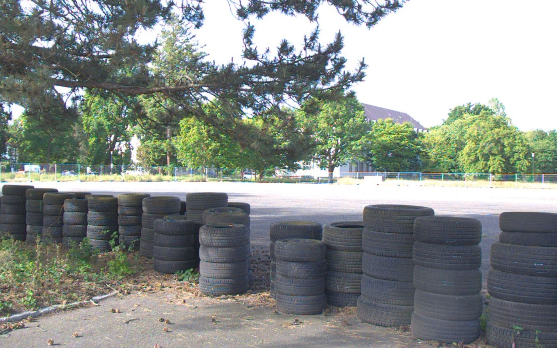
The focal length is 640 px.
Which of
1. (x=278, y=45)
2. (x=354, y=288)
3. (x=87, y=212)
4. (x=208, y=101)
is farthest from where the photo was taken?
(x=87, y=212)

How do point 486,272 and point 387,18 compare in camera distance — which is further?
point 387,18

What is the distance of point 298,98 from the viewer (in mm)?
9520

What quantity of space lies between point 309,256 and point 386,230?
0.90m

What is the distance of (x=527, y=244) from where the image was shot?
5671 mm

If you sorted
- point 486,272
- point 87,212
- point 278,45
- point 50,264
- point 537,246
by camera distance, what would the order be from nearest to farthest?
1. point 537,246
2. point 486,272
3. point 50,264
4. point 278,45
5. point 87,212

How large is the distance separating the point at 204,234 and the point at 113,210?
13.3ft

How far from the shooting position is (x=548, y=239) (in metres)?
5.59

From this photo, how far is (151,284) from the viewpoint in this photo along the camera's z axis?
28.1 feet

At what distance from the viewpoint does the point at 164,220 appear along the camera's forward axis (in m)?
10.2

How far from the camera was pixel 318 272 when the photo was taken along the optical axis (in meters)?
7.00

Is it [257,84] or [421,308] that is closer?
[421,308]

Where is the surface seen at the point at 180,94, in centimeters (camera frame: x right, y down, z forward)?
(-172, -132, 1110)

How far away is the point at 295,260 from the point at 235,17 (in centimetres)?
481

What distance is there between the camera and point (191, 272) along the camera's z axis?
9.02 metres

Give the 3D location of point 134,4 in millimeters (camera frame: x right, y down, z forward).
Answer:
(-869, -979, 3820)

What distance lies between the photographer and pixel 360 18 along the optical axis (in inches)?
360

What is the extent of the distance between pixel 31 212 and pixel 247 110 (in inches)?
186

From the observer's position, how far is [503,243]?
5886mm

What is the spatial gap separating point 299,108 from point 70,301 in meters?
4.70

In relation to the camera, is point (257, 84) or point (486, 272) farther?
point (257, 84)

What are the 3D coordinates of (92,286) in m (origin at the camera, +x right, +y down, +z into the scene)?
(-2.26, 1.31, 7.73)

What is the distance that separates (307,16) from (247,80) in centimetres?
189
